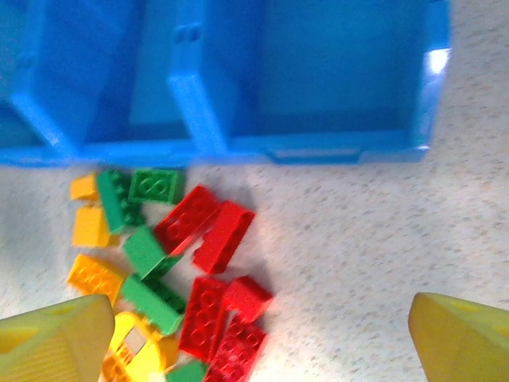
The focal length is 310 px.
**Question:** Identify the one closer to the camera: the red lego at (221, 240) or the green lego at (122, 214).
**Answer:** The red lego

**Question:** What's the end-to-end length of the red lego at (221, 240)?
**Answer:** ~6.2 cm

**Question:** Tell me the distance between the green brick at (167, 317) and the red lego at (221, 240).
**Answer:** ~8.1 cm

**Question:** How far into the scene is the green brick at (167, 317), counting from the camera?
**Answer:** ~26.3 cm

